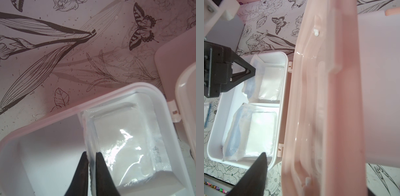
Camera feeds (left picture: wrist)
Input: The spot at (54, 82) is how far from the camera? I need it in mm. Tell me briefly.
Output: The spot at (54, 82) appears at a camera distance of 211mm.
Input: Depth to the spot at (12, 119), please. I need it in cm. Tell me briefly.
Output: Along the camera's viewing axis, the spot at (12, 119) is 20cm out.
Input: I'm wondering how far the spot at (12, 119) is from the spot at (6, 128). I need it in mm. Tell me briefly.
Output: As the crow flies, the spot at (6, 128) to the spot at (12, 119) is 21mm.
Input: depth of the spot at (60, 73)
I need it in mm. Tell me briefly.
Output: The spot at (60, 73) has a depth from the camera of 212mm.
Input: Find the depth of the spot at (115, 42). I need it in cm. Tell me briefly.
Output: From where the picture was taken, the spot at (115, 42) is about 23cm away.
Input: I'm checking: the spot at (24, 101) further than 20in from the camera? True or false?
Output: False.
